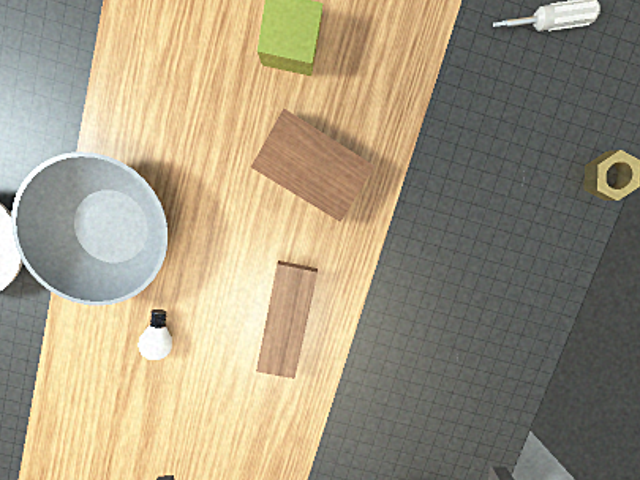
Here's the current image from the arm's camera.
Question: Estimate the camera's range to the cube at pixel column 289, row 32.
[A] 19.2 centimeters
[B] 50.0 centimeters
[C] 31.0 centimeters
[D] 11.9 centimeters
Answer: C

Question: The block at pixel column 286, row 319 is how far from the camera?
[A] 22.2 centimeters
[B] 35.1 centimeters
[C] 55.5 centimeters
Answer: B

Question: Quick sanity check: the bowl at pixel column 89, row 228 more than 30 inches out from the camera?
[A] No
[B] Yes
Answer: A

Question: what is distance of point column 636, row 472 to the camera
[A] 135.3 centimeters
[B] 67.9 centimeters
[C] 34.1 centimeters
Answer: A

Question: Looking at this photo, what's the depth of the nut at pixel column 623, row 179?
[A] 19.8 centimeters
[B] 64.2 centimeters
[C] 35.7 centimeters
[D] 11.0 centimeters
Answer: C

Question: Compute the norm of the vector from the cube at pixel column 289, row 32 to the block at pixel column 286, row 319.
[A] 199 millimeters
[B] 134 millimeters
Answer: A

